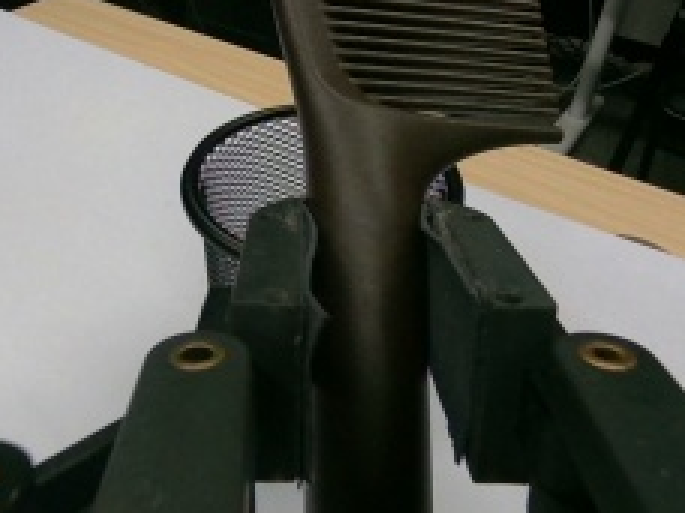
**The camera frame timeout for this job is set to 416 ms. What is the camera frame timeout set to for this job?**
416 ms

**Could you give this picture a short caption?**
Robot gripper holding a dark comb

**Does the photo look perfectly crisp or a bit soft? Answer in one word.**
Soft

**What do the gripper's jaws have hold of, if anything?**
The handle of a dark comb

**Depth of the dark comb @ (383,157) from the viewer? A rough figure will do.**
~87 millimeters.

